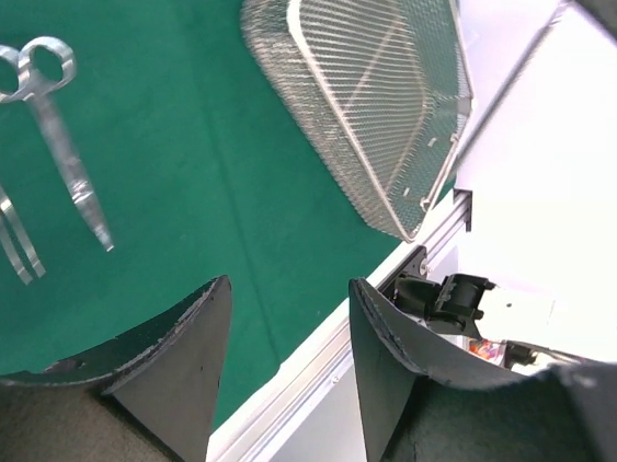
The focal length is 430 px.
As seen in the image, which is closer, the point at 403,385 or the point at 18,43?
the point at 403,385

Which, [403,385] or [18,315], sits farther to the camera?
[18,315]

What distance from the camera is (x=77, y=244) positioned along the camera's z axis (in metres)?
0.288

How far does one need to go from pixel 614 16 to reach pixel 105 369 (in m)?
0.236

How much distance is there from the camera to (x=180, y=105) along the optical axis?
1.080 feet

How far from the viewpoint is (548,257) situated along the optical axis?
83.1cm

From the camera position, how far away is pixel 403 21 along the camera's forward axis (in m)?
0.552

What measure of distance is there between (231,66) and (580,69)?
0.577m

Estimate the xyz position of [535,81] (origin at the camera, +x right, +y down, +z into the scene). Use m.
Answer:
(0.371, -0.245, 0.703)

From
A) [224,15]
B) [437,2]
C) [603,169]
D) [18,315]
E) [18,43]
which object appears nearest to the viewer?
[18,43]

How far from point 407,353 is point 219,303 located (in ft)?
0.216

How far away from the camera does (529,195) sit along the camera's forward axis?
0.796 meters

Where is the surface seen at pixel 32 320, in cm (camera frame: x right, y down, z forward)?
(-17.9, 5.8, 27.5)

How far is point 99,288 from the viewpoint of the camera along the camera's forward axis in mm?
306

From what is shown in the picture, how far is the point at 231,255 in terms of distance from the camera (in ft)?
1.311

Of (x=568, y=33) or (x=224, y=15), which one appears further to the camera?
(x=568, y=33)

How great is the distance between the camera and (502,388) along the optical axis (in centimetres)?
4.1

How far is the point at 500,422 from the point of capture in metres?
0.042

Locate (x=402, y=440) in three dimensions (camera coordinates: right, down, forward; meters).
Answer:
(0.015, 0.034, 0.070)

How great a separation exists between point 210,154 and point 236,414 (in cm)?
27.1

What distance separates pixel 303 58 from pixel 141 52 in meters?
0.119

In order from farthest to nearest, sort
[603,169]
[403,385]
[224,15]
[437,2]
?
[603,169] > [437,2] > [224,15] > [403,385]

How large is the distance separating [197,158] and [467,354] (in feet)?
1.000
